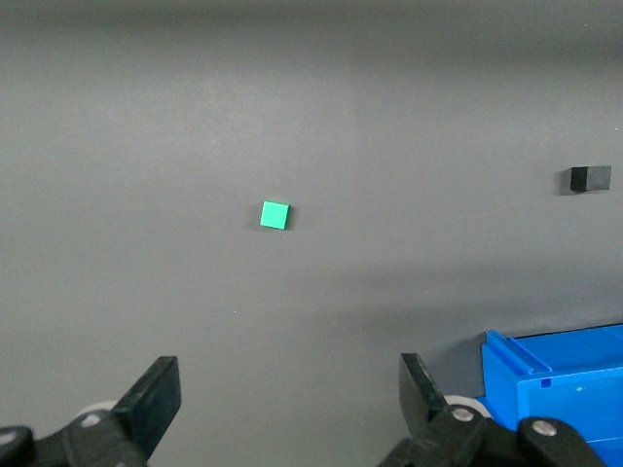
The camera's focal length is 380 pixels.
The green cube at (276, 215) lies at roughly 57.1 cm from the camera.
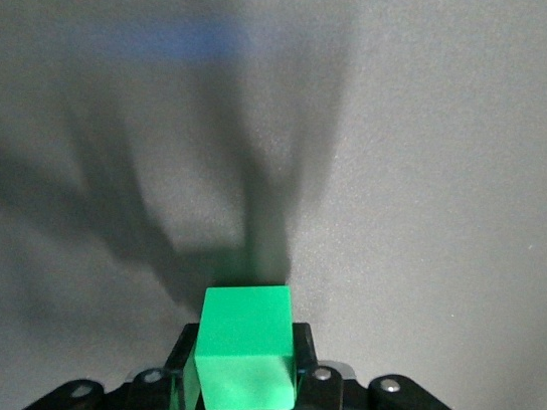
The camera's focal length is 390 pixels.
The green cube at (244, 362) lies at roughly 13.0 cm from the camera.
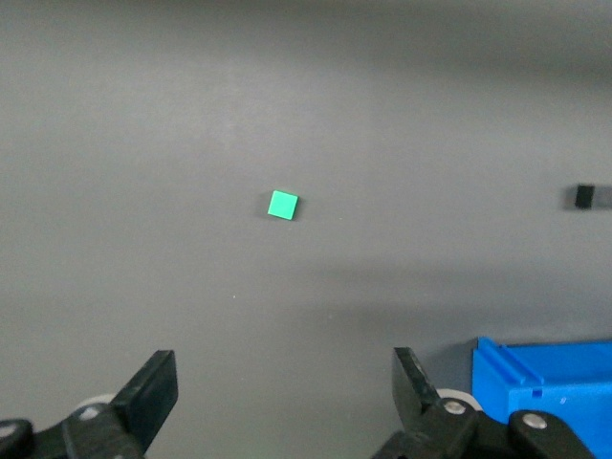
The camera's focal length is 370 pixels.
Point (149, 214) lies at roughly 57.6 cm from the camera.
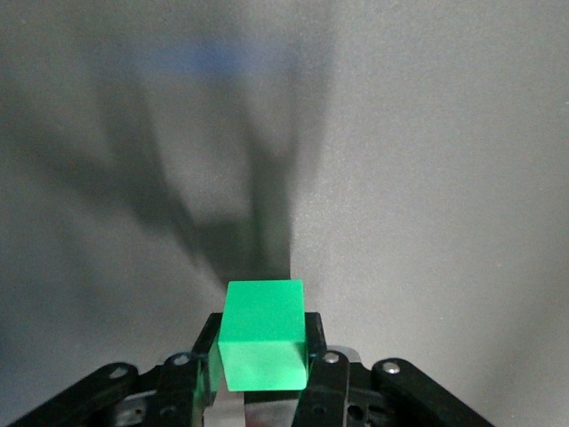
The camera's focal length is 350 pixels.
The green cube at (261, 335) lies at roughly 13.5 cm from the camera.
